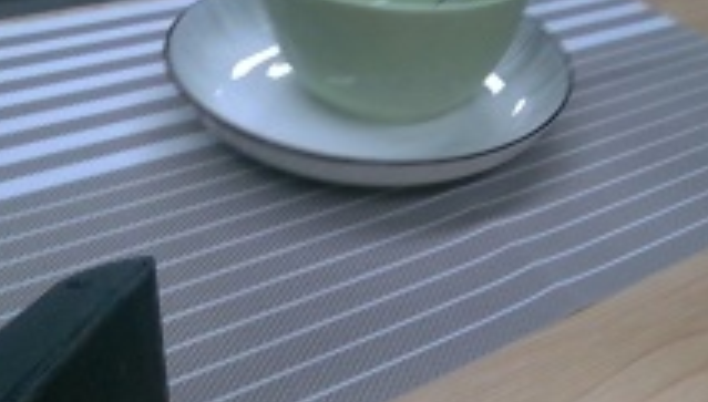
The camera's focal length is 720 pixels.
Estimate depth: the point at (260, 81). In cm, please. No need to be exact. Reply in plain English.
The estimated depth of the point at (260, 81) from the camera is 35 cm.
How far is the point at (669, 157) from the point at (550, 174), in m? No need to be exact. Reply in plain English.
The 3D distance between the point at (669, 157) and the point at (550, 174) comes to 0.06 m.
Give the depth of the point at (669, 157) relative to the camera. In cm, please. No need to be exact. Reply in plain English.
The range from the camera to the point at (669, 157) is 33 cm.
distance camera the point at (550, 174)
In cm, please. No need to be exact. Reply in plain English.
From the viewpoint of this photo, the point at (550, 174) is 31 cm away.
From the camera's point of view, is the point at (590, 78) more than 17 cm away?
Yes.
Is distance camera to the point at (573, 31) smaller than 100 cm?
Yes.
